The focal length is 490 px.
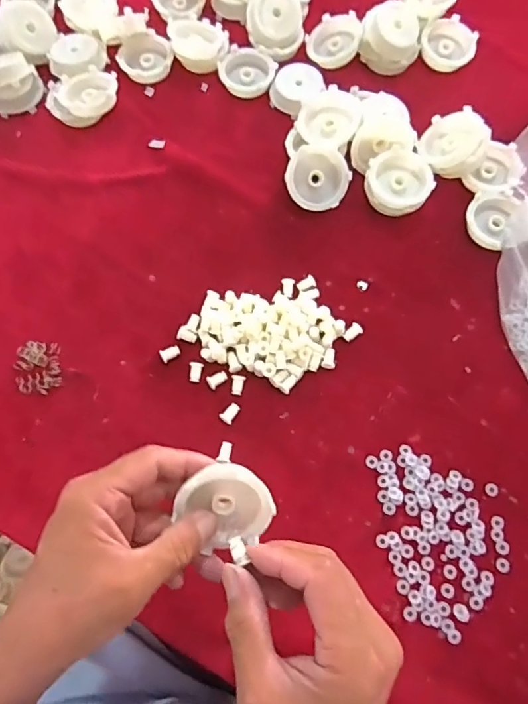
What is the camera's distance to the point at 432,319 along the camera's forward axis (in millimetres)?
433

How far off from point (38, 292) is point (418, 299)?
1.139 feet

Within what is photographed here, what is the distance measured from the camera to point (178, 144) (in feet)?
1.63

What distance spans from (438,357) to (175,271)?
24.7cm

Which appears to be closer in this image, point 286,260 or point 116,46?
point 286,260

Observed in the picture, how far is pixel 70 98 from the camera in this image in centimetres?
47.1

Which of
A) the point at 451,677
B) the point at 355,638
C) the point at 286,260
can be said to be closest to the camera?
the point at 355,638

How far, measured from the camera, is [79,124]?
0.50 metres

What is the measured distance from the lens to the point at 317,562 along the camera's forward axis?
246mm

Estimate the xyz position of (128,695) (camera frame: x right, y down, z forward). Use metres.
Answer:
(-0.117, 0.296, 0.420)

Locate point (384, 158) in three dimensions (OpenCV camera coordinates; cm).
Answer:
(11.2, -17.9, 45.1)

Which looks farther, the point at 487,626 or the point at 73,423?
the point at 73,423

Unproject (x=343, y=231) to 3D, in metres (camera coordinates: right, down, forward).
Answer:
(0.075, -0.114, 0.458)

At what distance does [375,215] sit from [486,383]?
0.18m

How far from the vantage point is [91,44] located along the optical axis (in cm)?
50.6

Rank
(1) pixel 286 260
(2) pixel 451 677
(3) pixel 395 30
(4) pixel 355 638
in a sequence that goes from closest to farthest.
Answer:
1. (4) pixel 355 638
2. (2) pixel 451 677
3. (1) pixel 286 260
4. (3) pixel 395 30

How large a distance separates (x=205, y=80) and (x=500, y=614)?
0.56 metres

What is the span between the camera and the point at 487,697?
0.34m

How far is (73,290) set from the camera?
1.464 ft

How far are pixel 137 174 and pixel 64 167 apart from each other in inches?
2.86

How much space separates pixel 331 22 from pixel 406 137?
169 mm

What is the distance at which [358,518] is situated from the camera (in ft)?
1.24

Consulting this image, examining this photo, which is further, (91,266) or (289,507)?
(91,266)
